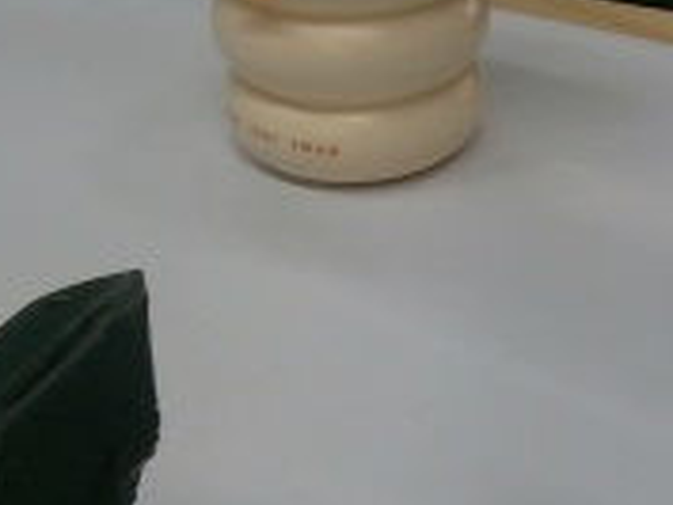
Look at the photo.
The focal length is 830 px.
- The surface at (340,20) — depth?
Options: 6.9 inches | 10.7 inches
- 10.7 inches
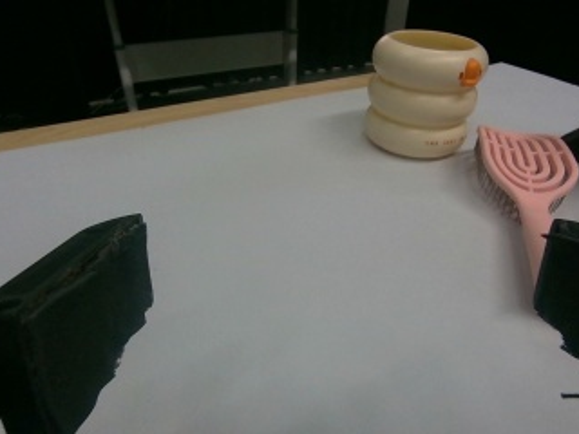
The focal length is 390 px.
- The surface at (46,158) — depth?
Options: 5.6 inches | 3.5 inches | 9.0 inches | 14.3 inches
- 14.3 inches
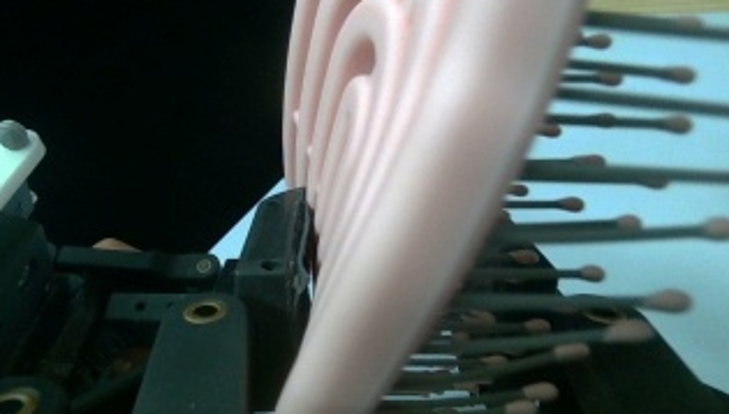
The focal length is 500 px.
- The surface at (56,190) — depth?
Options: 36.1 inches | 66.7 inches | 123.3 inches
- 36.1 inches
